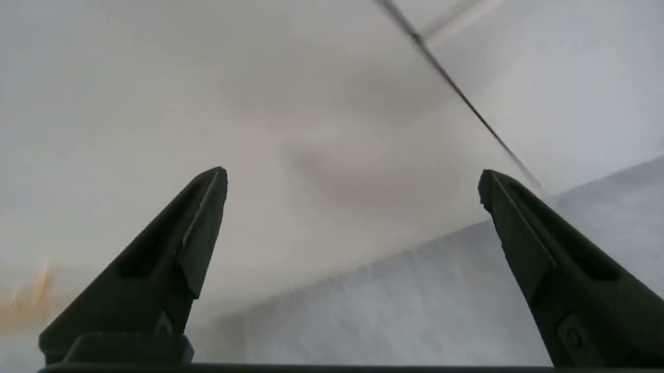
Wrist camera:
If I'm looking through this camera, how far away is point (619, 251)? Report lengths in centimeters.
Answer: 50.7 centimetres.
If I'm looking through this camera, how far away is point (447, 296)? Report lengths in centimeters.
Answer: 66.0 centimetres.
If I'm looking through this camera, how far away is point (464, 291)? Report lengths in centimeters.
Answer: 64.1 centimetres.
If I'm looking through this camera, how far away is point (443, 263)? Report lengths in centimeters.
Answer: 67.7 centimetres.
If I'm looking through this camera, how far away is point (631, 226)? Report lengths in centimeters.
Answer: 50.5 centimetres.
If I'm looking through this camera, how far away is point (487, 278)? Report lengths in centimeters.
Answer: 61.9 centimetres.
Let me know the depth of point (374, 307). Report lengths in centimeters.
Answer: 76.1 centimetres.
